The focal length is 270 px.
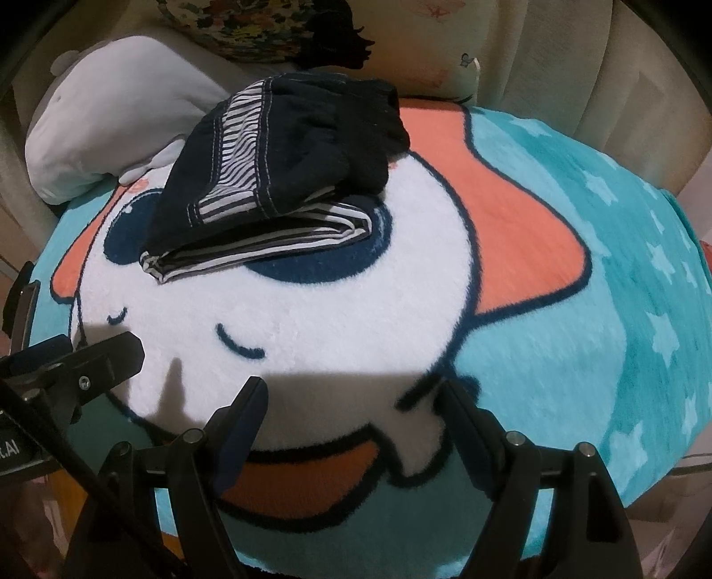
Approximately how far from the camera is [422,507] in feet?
0.315

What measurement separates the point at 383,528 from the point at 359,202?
0.550ft

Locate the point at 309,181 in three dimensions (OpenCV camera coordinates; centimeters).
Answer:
(-2.1, -6.2, 12.2)

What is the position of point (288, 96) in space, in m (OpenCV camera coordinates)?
(-0.043, -0.143, 0.141)

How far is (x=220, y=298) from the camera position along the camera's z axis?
0.142 meters

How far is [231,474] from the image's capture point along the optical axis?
0.067 metres

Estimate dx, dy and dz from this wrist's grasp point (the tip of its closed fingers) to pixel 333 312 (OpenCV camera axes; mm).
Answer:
(-10, -34, 6)

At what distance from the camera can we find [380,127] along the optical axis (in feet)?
0.481

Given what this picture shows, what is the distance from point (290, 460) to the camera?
0.107 m

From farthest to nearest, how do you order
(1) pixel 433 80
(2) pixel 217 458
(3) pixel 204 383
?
(1) pixel 433 80, (3) pixel 204 383, (2) pixel 217 458

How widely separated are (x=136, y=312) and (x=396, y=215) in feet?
0.597

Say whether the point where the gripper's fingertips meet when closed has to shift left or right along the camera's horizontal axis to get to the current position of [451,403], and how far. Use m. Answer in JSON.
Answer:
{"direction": "right", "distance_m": 0.037}

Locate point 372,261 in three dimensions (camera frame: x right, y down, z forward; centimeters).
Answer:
(1.1, -2.5, 14.7)

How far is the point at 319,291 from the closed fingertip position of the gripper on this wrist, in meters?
0.050

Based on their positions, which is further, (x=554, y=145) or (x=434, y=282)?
(x=554, y=145)

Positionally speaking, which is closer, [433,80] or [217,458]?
[217,458]

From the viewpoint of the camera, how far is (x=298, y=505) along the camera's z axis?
0.323ft

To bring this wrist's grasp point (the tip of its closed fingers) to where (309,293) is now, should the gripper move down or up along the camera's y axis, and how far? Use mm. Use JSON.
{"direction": "up", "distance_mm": 44}

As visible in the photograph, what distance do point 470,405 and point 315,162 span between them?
132mm

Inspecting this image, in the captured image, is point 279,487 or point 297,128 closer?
point 279,487

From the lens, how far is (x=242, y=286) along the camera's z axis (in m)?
0.144

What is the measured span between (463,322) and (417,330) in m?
0.025

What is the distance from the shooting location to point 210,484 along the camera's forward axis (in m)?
0.056

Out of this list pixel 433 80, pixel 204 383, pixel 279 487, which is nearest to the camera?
pixel 279 487

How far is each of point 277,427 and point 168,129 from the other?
0.968 feet

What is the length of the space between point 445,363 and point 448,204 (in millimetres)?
105

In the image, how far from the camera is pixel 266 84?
0.143 m
